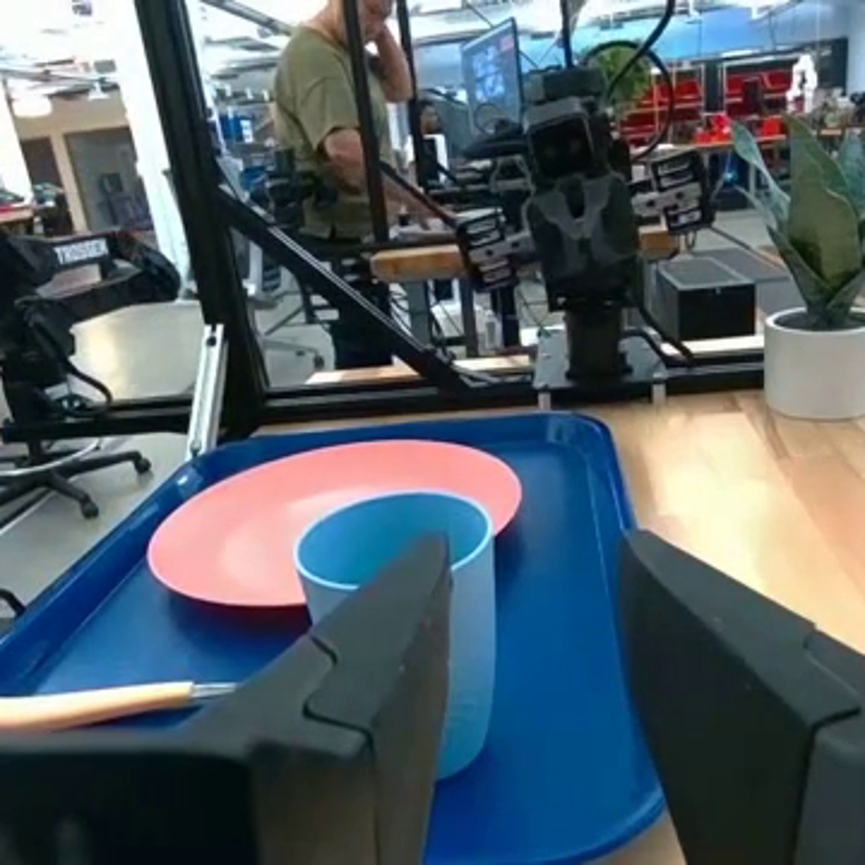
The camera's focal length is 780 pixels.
Q1. does the gripper's pointing line pass within 2in of the cup near (361, 537)
[A] Yes
[B] No
A1. B

Q2. How far does the arm still need to advance before the fingertips are even with the cup near (361, 537)?
[A] 1.9in
[B] 4.0in
[C] 16.7in
[D] 8.1in
A2. D

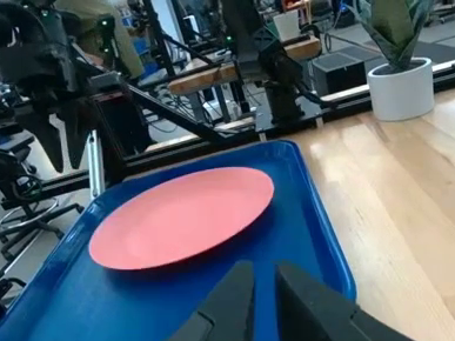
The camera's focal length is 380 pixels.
Q3. How far does the arm still need to advance before the fingertips are even with the plate near (186, 215)?
[A] 29.5in
[B] 56.6in
[C] 15.4in
[D] 8.0in
A3. C

